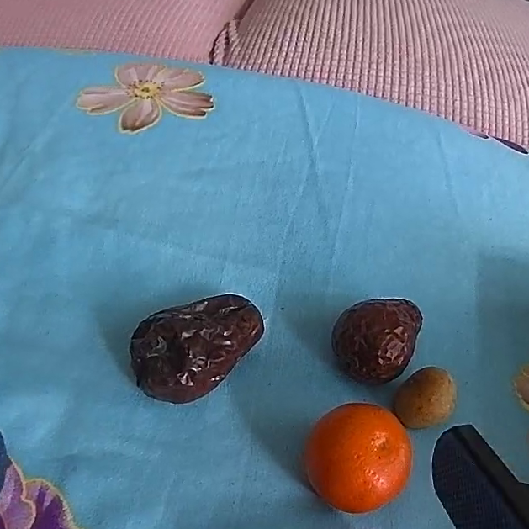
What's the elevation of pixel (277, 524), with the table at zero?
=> It's 0 cm up.
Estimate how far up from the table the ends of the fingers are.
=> The tips are 5 cm up.
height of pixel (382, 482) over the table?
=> Its height is 2 cm.
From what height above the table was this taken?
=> It's 18 cm up.
